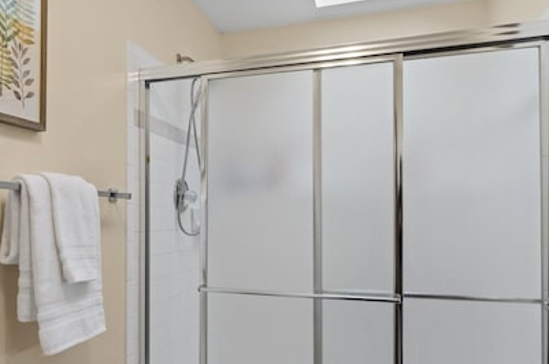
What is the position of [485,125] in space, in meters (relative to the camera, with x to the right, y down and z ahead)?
(0.73, -0.19, 1.66)

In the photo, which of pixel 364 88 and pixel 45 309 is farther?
pixel 364 88

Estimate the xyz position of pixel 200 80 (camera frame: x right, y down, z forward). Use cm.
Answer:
(-32, -43, 193)

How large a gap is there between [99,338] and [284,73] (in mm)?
1250

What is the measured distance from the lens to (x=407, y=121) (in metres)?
1.70

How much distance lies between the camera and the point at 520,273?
5.24 feet

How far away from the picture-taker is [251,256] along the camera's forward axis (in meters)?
1.83

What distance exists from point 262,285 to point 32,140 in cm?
100

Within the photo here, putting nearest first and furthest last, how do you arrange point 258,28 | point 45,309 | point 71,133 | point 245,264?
point 45,309 → point 71,133 → point 245,264 → point 258,28

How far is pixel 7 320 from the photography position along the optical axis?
1.20 metres

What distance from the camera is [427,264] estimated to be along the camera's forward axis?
166 centimetres

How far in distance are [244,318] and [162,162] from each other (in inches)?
32.6

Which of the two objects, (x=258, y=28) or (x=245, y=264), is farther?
(x=258, y=28)

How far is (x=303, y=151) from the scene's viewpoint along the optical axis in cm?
179

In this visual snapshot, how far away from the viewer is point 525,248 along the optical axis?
1599 mm

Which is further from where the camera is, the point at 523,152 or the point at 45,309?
the point at 523,152

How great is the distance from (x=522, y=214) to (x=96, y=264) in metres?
1.41

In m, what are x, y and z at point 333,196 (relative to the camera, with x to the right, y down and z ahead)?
(0.22, 0.06, 1.75)

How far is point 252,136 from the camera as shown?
186cm

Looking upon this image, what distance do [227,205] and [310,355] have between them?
0.67 m

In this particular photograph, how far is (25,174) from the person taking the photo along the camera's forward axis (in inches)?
49.2

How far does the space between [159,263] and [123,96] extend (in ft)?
2.49

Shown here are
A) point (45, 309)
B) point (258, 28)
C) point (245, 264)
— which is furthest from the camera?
point (258, 28)
